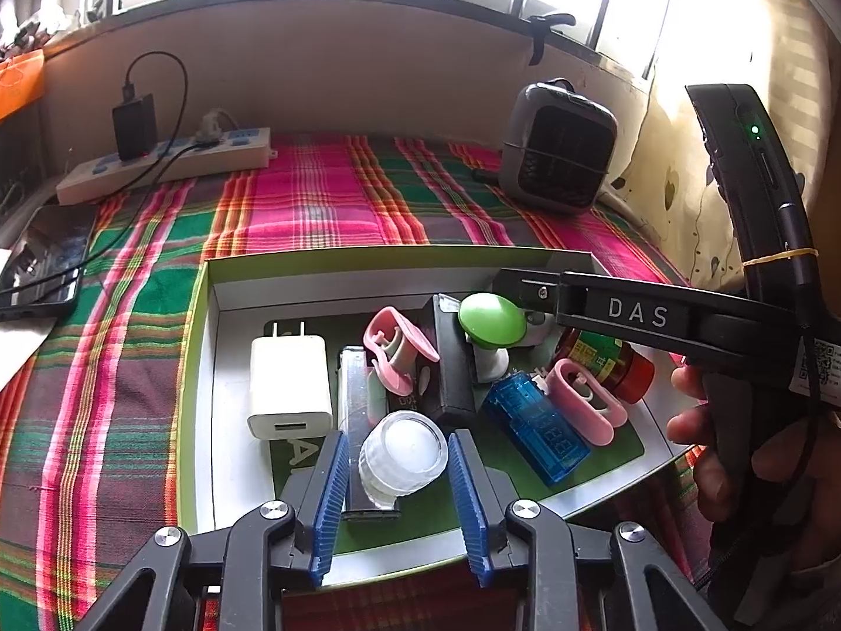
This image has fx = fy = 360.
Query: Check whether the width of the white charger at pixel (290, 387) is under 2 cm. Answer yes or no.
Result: No.
